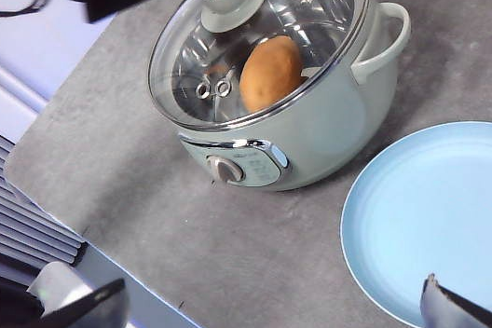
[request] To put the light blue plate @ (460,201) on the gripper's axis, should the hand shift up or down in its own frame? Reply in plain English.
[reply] The gripper should go down.
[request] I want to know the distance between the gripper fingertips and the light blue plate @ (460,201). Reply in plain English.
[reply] Around 0.306 m, I'd say.
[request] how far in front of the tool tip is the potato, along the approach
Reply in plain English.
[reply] Approx. 0.332 m.
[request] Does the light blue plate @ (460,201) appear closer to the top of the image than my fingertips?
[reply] Yes.
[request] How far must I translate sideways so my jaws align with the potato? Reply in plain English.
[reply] That's 0.005 m to the left.
